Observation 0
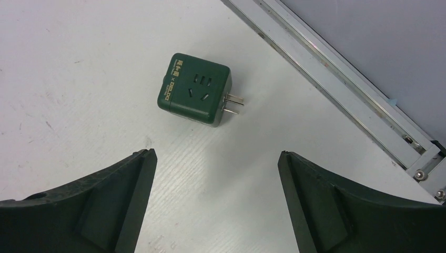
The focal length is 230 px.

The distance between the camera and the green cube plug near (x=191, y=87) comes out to 21 centimeters.
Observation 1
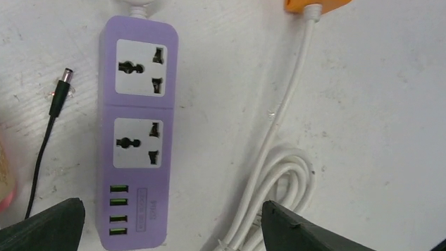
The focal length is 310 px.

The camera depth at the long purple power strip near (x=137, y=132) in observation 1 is 21 centimeters.
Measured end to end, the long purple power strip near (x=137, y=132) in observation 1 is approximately 16 centimeters.
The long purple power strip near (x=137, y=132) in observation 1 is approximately 5 centimeters in width.
